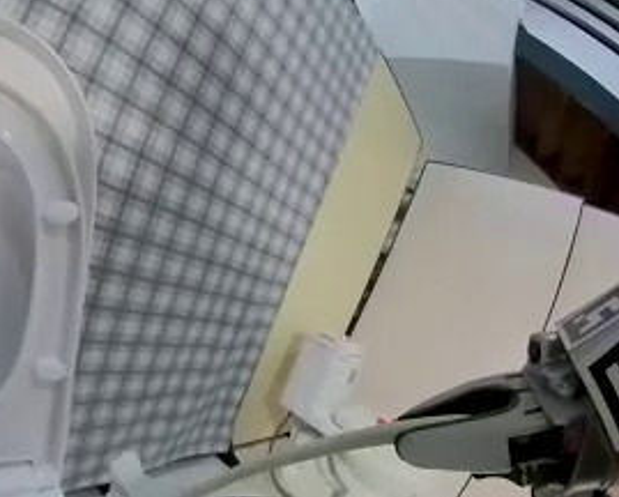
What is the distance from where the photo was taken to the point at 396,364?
177.2 cm

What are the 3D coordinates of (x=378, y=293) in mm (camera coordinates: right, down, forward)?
(384, 241, 1950)

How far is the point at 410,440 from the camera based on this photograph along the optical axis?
0.219m

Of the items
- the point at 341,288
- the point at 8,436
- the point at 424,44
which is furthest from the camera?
the point at 424,44

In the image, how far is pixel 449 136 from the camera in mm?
2924

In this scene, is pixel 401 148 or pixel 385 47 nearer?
pixel 401 148

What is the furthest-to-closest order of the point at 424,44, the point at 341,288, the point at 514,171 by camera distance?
the point at 514,171 > the point at 424,44 > the point at 341,288

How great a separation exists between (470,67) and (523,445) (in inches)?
100.46

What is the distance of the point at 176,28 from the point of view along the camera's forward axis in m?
0.637

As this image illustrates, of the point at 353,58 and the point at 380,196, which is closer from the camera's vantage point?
the point at 353,58

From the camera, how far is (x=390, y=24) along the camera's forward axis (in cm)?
248.6

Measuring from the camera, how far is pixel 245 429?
50.79 inches

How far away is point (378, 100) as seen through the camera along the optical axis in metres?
1.450

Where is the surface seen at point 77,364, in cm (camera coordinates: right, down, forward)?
(-49.6, 24.2, 60.6)

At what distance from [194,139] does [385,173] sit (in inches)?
43.48

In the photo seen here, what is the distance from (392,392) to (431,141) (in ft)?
7.280

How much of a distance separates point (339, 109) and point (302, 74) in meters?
0.242

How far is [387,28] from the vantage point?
247.8 cm

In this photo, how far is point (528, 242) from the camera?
1683mm

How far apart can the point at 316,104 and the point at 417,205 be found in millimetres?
1090

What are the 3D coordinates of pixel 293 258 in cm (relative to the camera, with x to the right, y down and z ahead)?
(-5.5, 3.5, 122.5)

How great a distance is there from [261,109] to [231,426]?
43.55 inches

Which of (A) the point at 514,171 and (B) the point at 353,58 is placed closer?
(B) the point at 353,58
